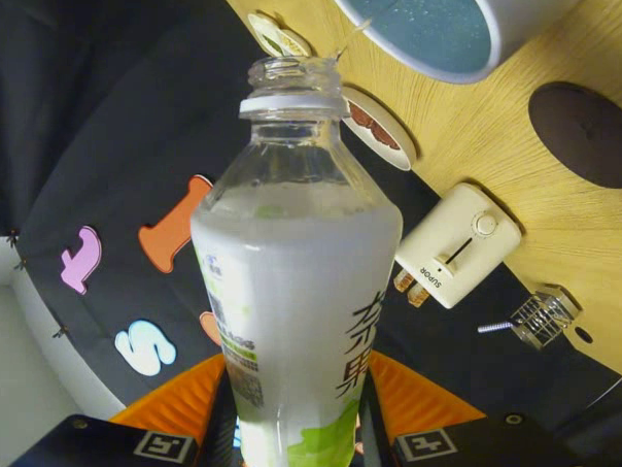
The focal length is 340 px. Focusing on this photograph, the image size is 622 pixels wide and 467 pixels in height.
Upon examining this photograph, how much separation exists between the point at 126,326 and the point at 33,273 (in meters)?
0.68

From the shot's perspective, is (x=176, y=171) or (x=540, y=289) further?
(x=176, y=171)

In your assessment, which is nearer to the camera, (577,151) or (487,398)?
(577,151)

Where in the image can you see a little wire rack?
(542, 318)

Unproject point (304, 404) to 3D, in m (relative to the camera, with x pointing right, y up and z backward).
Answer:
(-0.002, -0.064, -0.096)

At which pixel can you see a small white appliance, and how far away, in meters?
(457, 243), 0.377 meters

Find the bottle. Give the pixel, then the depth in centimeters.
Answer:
(294, 311), 8.1 centimeters

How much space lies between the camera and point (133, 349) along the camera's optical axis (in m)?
0.91

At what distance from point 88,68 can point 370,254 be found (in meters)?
1.31

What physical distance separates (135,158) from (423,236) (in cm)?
82.7

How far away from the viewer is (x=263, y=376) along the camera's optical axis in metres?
0.09

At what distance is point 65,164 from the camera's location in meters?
0.96

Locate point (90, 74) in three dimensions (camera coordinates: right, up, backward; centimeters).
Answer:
(-78.6, 63.4, -88.1)

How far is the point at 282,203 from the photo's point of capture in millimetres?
80

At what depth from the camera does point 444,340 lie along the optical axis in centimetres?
67.5

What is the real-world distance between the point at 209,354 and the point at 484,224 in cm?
75.3

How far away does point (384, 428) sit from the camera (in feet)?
0.28

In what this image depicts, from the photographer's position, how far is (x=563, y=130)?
0.532ft

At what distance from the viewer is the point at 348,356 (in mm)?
93
